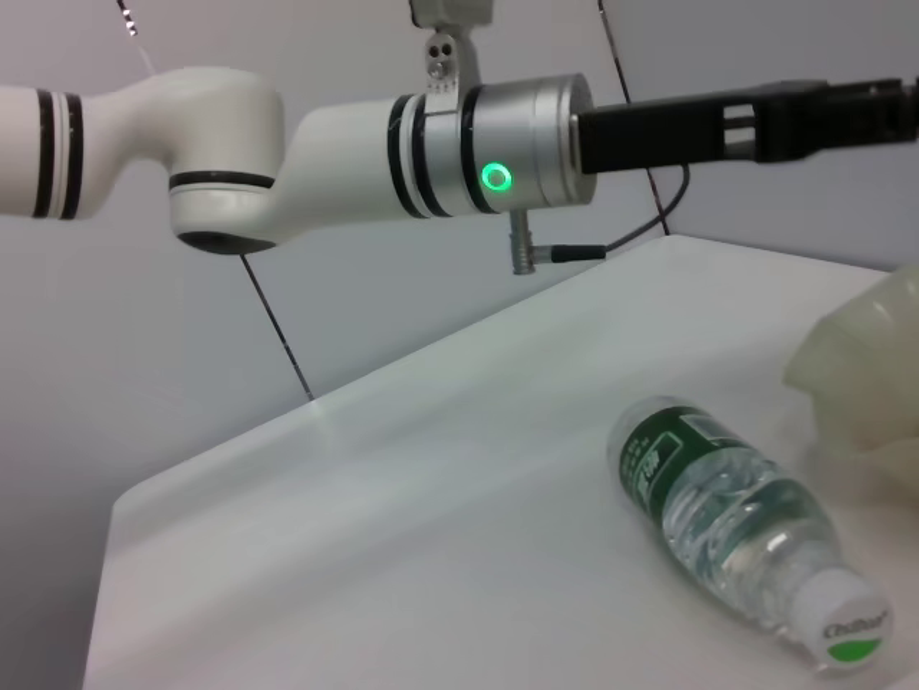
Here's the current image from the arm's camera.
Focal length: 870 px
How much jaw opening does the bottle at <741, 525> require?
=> 2.2 in
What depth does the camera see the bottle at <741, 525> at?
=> 13.7 in
